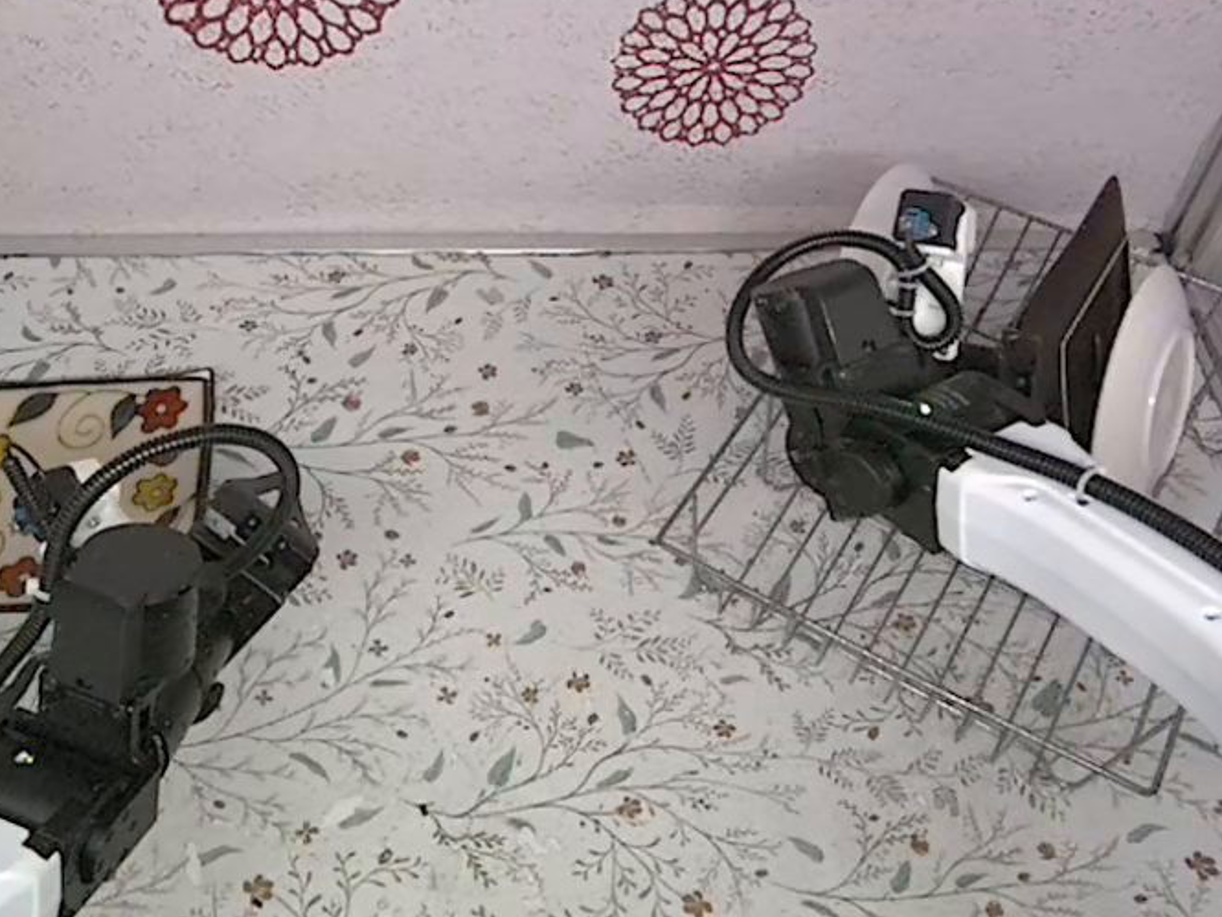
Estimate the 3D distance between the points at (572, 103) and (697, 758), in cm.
55.3
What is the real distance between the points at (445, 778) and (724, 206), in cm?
60.2
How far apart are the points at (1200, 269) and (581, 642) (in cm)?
73.0
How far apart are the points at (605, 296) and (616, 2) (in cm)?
25.4
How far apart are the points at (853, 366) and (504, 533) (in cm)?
41.4
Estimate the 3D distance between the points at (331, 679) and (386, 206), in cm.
47.3
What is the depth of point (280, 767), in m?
0.928
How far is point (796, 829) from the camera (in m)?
0.904
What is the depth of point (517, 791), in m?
0.920
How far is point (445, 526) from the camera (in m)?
1.056
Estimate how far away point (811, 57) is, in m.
1.143
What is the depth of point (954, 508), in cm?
62.1
